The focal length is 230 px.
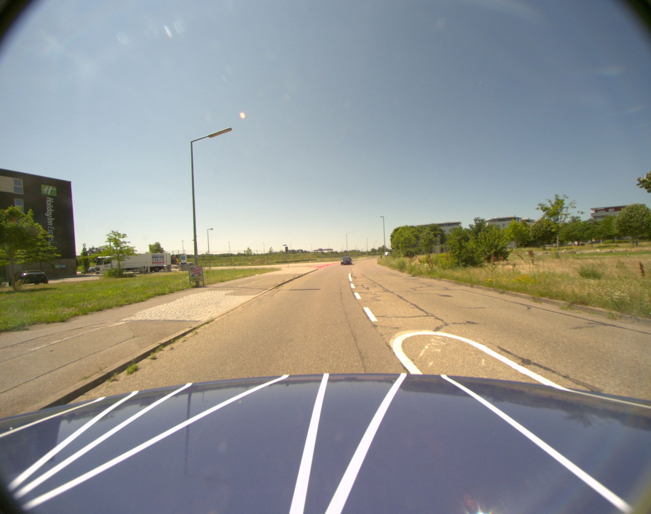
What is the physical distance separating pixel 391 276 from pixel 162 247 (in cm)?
4795

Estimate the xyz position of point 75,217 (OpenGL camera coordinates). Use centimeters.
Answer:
(-4346, 721, -3949)

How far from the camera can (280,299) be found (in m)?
9.32

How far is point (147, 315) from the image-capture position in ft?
23.5

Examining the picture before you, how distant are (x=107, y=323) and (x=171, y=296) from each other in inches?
183

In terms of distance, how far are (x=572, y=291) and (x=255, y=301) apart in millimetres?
11028

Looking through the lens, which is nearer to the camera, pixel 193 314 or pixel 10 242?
pixel 193 314

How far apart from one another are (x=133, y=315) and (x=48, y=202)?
49.8m

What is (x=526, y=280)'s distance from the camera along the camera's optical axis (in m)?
9.28

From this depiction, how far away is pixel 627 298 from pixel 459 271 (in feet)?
26.0

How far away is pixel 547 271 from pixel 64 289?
29.5 m

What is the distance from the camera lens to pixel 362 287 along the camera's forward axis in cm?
1191

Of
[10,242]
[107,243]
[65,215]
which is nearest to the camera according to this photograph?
[10,242]

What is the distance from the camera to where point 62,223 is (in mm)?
38059

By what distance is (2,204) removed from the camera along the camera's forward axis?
3298cm

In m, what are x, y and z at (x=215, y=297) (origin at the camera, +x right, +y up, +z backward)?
(-4.88, -1.66, -10.01)

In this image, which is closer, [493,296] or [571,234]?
[493,296]

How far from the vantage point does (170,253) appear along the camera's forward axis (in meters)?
42.3

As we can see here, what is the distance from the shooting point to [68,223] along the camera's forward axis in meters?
38.7

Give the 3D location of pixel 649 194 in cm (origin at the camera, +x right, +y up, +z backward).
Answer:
(1498, 304, -1061)

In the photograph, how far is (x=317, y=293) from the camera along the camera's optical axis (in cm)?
1060

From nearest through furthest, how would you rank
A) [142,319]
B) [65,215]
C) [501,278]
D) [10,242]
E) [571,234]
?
1. [142,319]
2. [501,278]
3. [10,242]
4. [65,215]
5. [571,234]

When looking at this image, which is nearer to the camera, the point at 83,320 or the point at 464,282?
the point at 83,320
